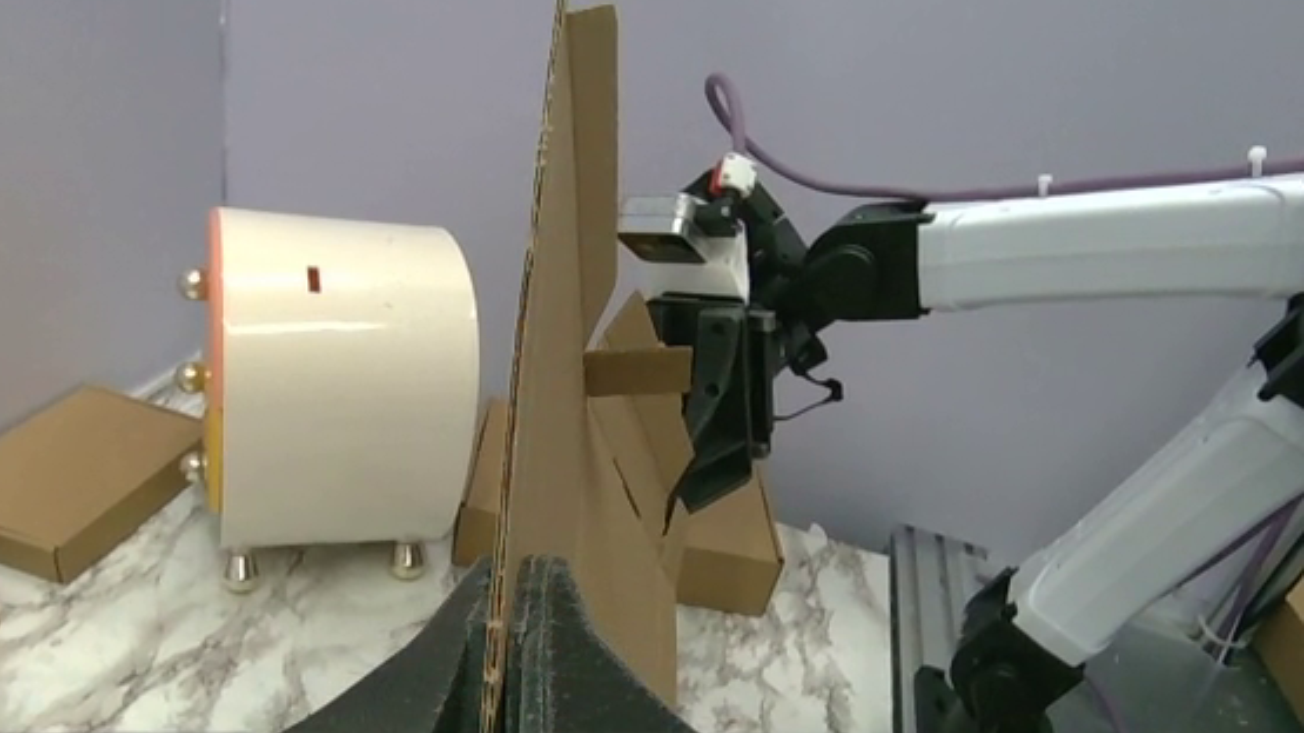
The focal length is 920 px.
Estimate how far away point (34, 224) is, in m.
0.72
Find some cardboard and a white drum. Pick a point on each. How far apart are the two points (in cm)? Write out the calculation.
Cardboard: pixel (48, 496), depth ≈ 68.3 cm
White drum: pixel (341, 374), depth ≈ 58.5 cm
Gap in the image plane ≈ 25.7 cm
Depth gap = 68.3 - 58.5 = 9.8 cm
Straight-line distance = sqrt(gap in the image plane^2 + depth gap^2) = sqrt(25.7^2 + 9.8^2) = 27.5 cm
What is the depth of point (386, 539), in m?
0.69
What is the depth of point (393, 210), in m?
0.91
